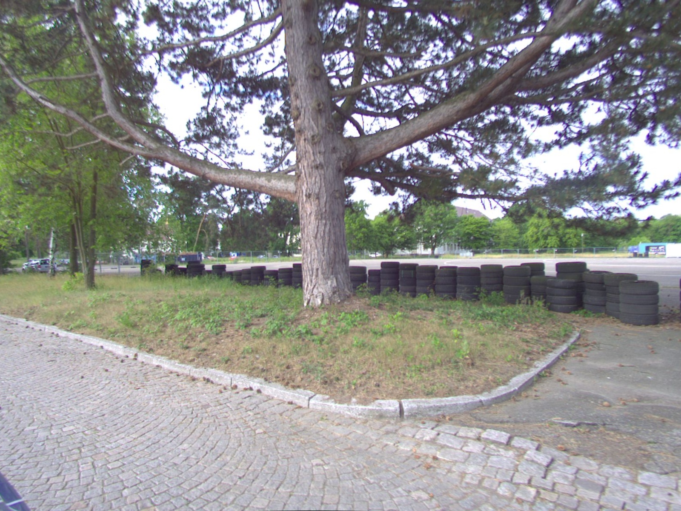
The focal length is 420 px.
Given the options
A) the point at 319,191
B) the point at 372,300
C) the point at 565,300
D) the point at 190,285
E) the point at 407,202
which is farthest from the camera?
the point at 190,285

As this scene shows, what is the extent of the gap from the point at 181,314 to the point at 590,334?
8025 millimetres

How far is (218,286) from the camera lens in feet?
53.5

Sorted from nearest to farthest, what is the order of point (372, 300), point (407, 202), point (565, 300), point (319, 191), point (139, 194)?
point (319, 191), point (372, 300), point (565, 300), point (407, 202), point (139, 194)

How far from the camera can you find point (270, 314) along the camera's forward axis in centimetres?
791

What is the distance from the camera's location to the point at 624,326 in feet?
27.6

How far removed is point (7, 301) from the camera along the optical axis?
508 inches

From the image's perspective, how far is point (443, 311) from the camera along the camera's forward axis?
27.4 ft

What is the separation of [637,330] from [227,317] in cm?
763

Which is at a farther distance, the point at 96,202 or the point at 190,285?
the point at 190,285

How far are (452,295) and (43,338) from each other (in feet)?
33.1

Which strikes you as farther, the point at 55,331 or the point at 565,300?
the point at 565,300

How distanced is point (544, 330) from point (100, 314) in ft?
30.3

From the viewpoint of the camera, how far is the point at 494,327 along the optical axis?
658 centimetres

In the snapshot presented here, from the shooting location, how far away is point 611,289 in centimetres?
919

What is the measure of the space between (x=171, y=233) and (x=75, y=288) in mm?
5550

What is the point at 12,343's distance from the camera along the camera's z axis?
25.1ft

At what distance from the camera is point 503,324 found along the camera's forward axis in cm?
678

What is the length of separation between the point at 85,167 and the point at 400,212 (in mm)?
10792

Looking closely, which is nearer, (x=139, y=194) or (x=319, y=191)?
(x=319, y=191)

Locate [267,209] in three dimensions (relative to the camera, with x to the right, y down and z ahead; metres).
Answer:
(-2.67, -1.64, 15.40)

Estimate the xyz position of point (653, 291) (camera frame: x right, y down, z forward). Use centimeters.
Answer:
(585, 65, 830)

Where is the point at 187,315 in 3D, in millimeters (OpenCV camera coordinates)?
(-3082, 1168, 8379)
